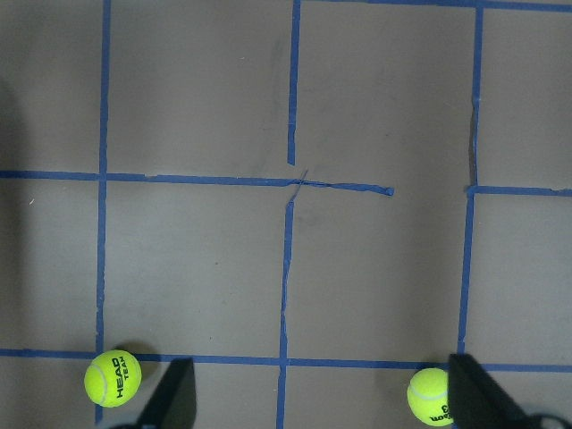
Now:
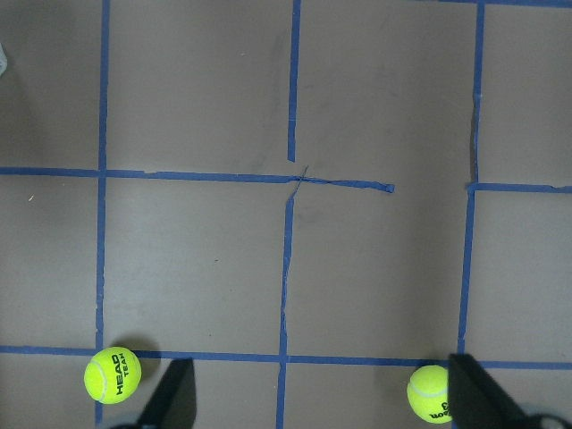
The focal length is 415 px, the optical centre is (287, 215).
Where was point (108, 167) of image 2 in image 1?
[109, 171]
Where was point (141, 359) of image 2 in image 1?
[141, 362]
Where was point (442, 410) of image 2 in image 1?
[442, 413]
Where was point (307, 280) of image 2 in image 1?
[306, 283]
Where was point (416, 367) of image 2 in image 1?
[415, 370]
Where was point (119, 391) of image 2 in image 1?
[119, 395]
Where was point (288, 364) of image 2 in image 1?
[288, 367]
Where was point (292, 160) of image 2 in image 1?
[292, 163]
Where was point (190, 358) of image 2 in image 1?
[191, 359]
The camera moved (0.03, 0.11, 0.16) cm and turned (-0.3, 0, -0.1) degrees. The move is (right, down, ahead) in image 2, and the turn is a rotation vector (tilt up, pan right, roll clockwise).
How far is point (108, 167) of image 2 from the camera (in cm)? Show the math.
In image 1: (109, 171)
Lens distortion: small
Corrected for the turn = (109, 171) rotated by (0.3, 0, 0.1) degrees = (109, 168)
Disparity in x = 109 - 108 = 1 px, too small to triangulate
Depth by eye ≈ 54.0 cm
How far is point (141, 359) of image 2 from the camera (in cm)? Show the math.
In image 1: (141, 362)
Lens distortion: small
Corrected for the turn = (141, 362) rotated by (0.3, 0, 0.1) degrees = (141, 359)
Disparity in x = 141 - 141 = 0 px, too small to triangulate
Depth by eye ≈ 56.0 cm
